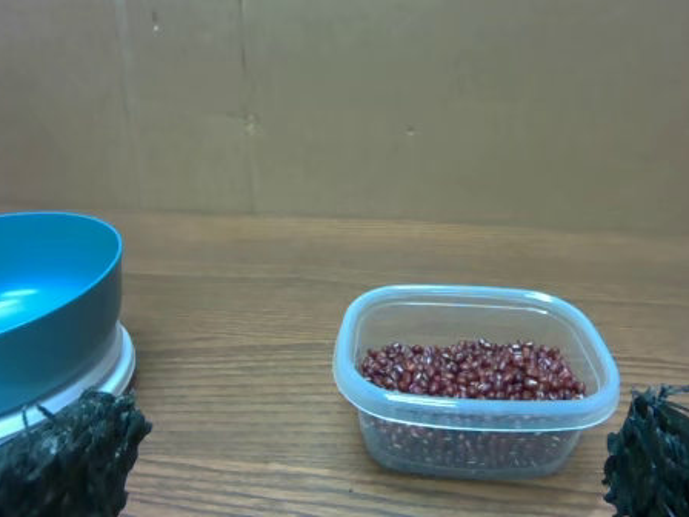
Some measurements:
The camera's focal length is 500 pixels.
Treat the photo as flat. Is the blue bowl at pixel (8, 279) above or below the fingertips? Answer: Above.
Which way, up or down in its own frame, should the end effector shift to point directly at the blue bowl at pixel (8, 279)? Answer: Down.
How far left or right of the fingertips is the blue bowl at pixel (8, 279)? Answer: 27.9 cm to the left.
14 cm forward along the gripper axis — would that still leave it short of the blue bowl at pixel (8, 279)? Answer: Yes.
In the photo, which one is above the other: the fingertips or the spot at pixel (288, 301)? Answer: The spot at pixel (288, 301).
